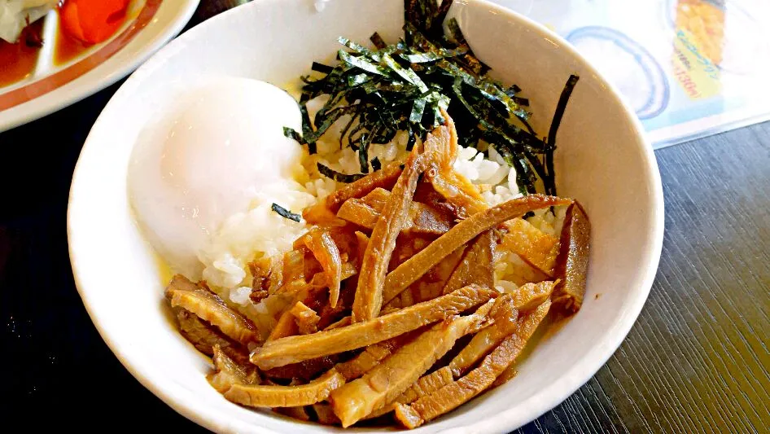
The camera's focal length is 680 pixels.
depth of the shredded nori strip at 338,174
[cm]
Maybe 18.8cm.
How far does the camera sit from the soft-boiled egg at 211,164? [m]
0.178m from the camera.
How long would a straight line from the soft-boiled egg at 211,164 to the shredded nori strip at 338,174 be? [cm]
Looks like 3.4cm.
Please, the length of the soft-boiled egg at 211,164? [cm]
I make the soft-boiled egg at 211,164 about 5.2cm.
